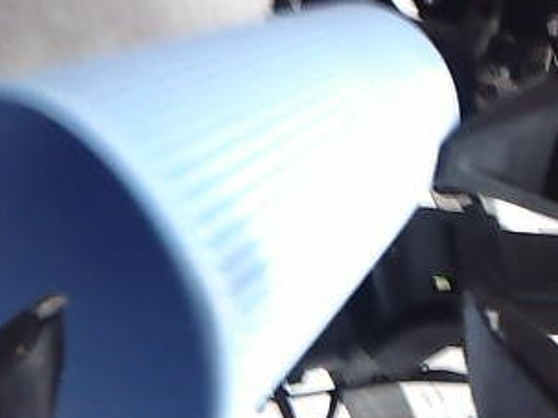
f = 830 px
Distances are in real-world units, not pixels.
- how far point <63, 291> from point <262, 98>
- 0.052 metres
- So how far is point <334, 153> from point <547, 166>?
- 0.104 metres
- Identify the one closer to the camera: point <155, 174> or point <262, 98>.
- point <155, 174>
- For point <547, 166> and point <76, 343>, how much farther from the camera is the first?
- 0.080 metres
- How far back from the lens is point <334, 153>?
- 0.151 metres
- Depth-wise, point <63, 291> or point <236, 367>: which comes first?
- point <236, 367>
